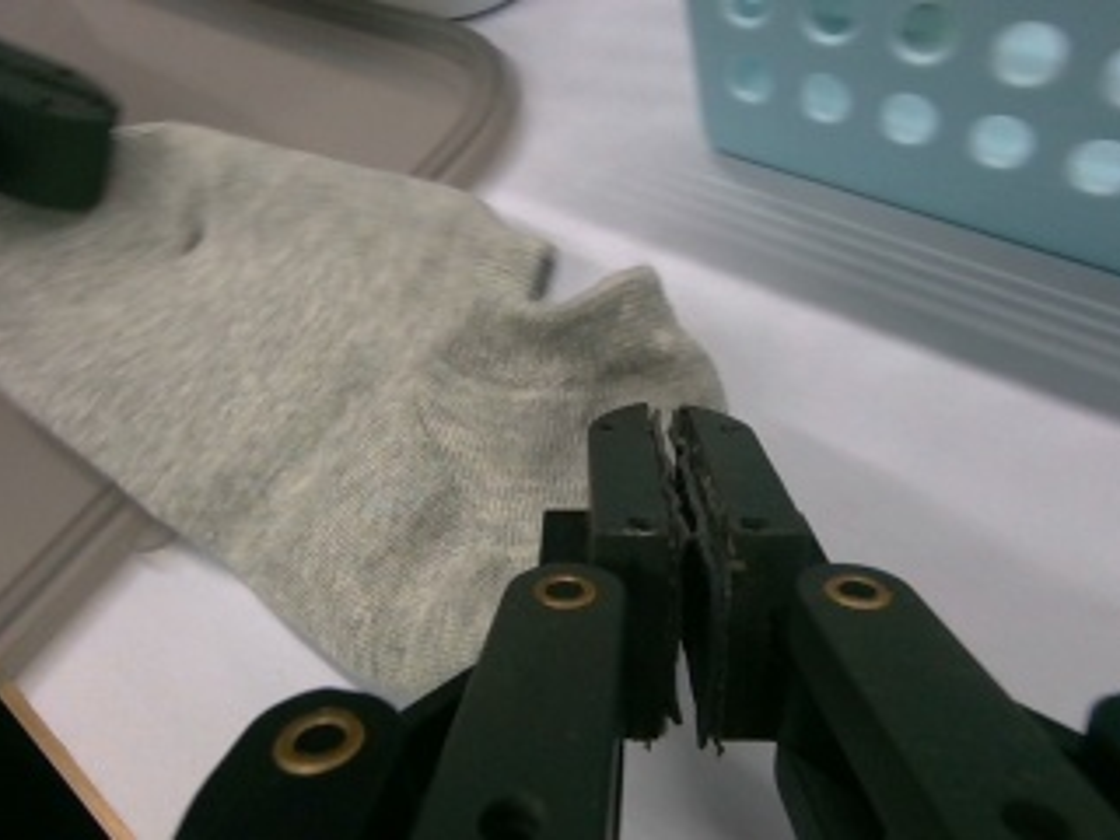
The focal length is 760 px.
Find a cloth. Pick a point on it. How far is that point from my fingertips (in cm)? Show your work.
Where the fingertips would meet: at (656, 464), depth ≈ 11.2 cm
Cloth: at (330, 435), depth ≈ 12.8 cm
Ahead = object depth - fingertip depth = 12.8 - 11.2 = 1.6 cm
Right of the fingertips ≈ -5.4 cm
Down from the fingertips ≈ -0.4 cm
Straight-line distance = sqrt(ahead^2 + right^2 + down^2) = sqrt(1.6^2 + (-5.4)^2 + (-0.4)^2) = 5.6 cm
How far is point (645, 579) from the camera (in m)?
0.07
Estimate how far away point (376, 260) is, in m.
0.15
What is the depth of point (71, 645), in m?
0.13
